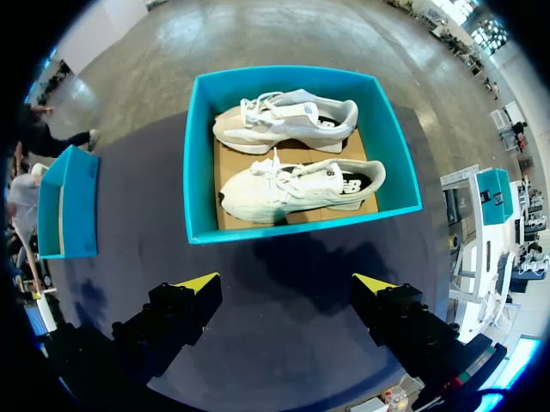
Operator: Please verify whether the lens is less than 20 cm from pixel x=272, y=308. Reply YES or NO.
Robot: NO
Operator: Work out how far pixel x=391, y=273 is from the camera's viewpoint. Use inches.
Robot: 14.9 in
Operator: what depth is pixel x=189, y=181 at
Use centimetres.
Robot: 21.9 cm
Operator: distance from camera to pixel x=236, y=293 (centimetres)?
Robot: 33.4 cm
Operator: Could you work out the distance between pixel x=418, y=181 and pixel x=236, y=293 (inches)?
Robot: 21.8 in
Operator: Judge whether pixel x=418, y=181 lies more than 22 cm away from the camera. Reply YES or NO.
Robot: YES
